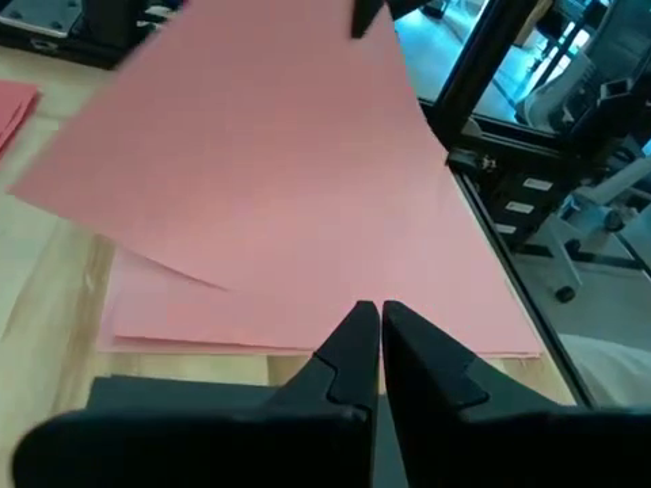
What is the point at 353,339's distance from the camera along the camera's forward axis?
81mm

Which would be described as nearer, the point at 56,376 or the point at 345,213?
the point at 56,376

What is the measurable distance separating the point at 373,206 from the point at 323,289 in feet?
0.370

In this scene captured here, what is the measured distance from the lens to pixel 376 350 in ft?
0.251

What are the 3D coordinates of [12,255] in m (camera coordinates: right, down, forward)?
(-0.179, 0.007, 0.258)

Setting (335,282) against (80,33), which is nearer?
(335,282)

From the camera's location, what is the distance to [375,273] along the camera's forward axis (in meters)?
0.343

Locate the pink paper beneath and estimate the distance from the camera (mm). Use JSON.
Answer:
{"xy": [312, 305], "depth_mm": 303}

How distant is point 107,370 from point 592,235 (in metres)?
2.400

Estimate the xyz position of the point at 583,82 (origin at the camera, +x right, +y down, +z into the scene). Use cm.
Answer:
(94.4, -59.2, 155.7)

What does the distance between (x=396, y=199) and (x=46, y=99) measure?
307mm

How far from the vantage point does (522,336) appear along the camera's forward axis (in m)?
0.349

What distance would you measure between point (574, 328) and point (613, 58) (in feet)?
3.225

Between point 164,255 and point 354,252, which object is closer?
point 164,255

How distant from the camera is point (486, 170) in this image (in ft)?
1.885

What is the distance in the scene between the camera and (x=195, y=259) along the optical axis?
29.6cm

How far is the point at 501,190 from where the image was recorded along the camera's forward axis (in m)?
0.604

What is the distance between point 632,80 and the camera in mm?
514
